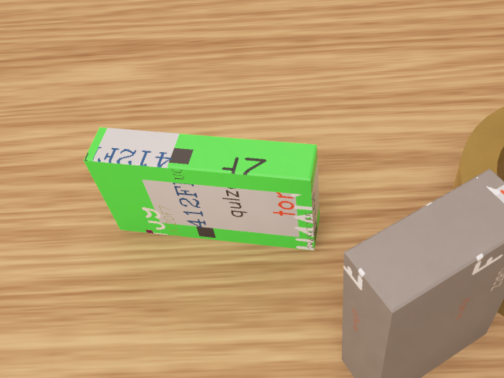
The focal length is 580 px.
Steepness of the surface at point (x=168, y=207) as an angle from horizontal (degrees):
90
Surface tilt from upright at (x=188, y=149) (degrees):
90
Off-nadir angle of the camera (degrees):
38
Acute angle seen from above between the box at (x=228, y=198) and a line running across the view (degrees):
12
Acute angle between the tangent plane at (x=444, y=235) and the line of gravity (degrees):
90
